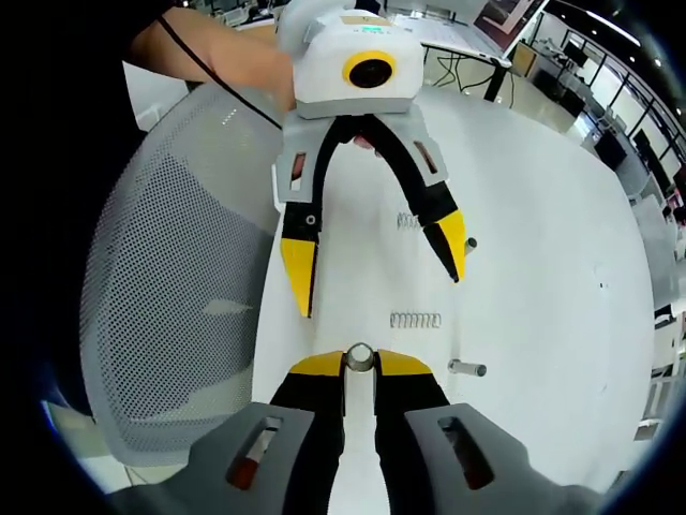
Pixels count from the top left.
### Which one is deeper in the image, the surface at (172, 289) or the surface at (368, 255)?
surface at (368, 255)

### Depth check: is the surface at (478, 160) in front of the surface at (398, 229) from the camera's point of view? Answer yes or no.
no

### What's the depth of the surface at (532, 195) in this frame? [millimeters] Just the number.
301

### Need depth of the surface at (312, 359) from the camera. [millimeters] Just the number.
95

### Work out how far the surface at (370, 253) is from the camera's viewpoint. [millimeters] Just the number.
255

